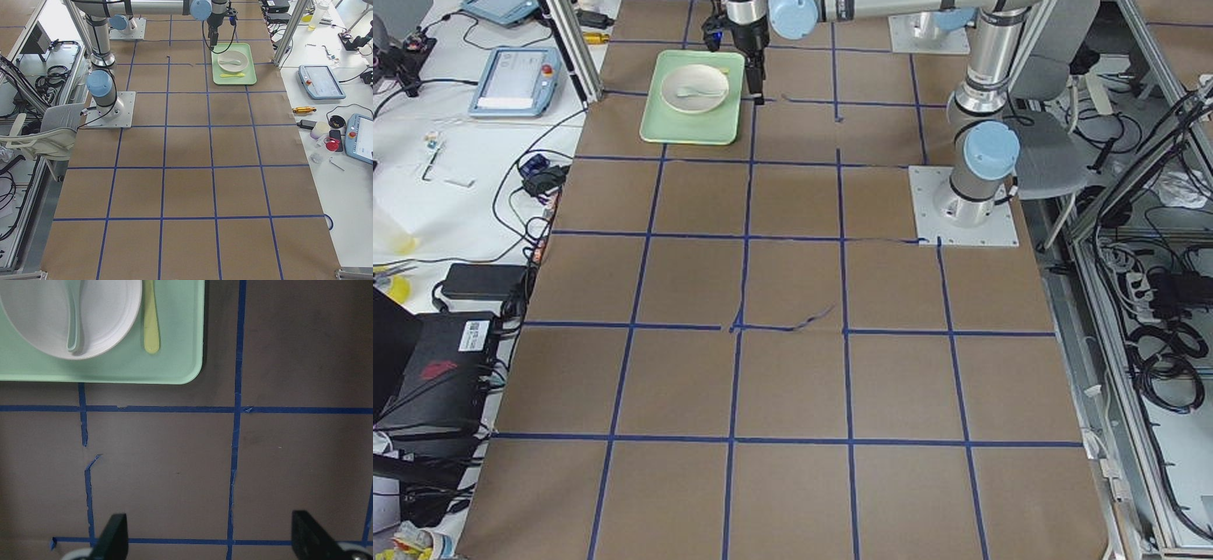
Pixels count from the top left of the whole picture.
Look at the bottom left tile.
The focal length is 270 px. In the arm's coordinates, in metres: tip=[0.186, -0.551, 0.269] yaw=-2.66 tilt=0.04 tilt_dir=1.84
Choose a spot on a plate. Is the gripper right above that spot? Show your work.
Plate: at (110, 315)
Spot straight below the gripper: (198, 432)
Gap right in the picture ≈ -0.123 m
Gap up in the picture ≈ 0.178 m
Picture right, in the arm's axes = (cos(yaw), sin(yaw)) = (cos(-2.66), sin(-2.66)) = (-0.886, -0.463)
Picture up, in the arm's axes = (-sin(yaw), cos(yaw)) = (0.463, -0.886)
Move = gap right * picture right + gap up * picture up = -0.123 * (-0.886, -0.463) + 0.178 * (0.463, -0.886) = (0.191, -0.101) m
Goal = tip + move = (0.186, -0.551) + (0.191, -0.101) = (0.377, -0.652) m
Length of the move = sqrt(0.191^2 + (-0.101)^2) = 0.216 m
Lined up (within 0.02 m)? 0.216 >= 0.02, so no
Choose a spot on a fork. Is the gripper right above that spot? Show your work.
Fork: at (150, 315)
Spot straight below the gripper: (198, 432)
Gap right in the picture ≈ -0.065 m
Gap up in the picture ≈ 0.176 m
Picture right, in the arm's axes = (cos(yaw), sin(yaw)) = (cos(-2.66), sin(-2.66)) = (-0.886, -0.463)
Picture up, in the arm's axes = (-sin(yaw), cos(yaw)) = (0.463, -0.886)
Move = gap right * picture right + gap up * picture up = -0.065 * (-0.886, -0.463) + 0.176 * (0.463, -0.886) = (0.139, -0.126) m
Goal = tip + move = (0.186, -0.551) + (0.139, -0.126) = (0.325, -0.677) m
Length of the move = sqrt(0.139^2 + (-0.126)^2) = 0.188 m
Lined up (within 0.02 m)? 0.188 >= 0.02, so no
